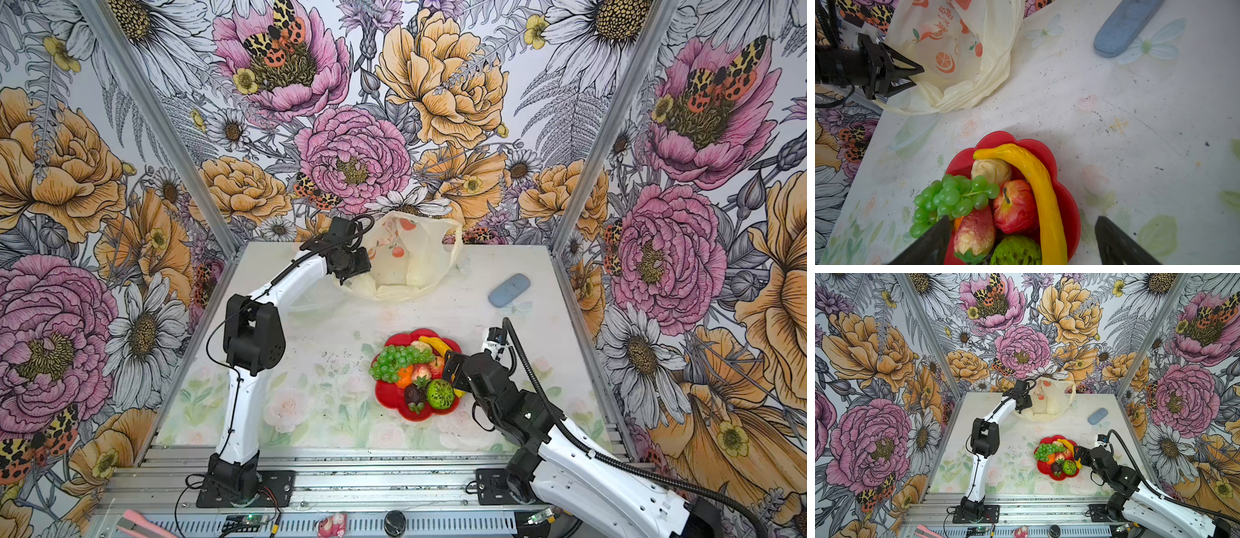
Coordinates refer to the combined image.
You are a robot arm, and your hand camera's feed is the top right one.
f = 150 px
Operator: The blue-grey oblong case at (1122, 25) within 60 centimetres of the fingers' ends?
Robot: Yes.
